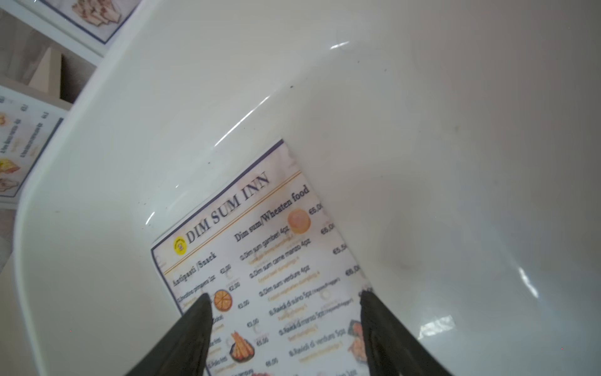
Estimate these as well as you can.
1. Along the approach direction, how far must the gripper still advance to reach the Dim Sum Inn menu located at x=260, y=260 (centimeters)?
4.2
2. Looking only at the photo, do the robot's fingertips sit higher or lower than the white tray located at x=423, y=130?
Lower
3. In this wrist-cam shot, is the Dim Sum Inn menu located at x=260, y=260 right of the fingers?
No
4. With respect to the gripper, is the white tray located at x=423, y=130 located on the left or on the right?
right
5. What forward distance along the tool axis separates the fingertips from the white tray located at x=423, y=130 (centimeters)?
3.8
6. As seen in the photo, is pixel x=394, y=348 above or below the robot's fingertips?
Below
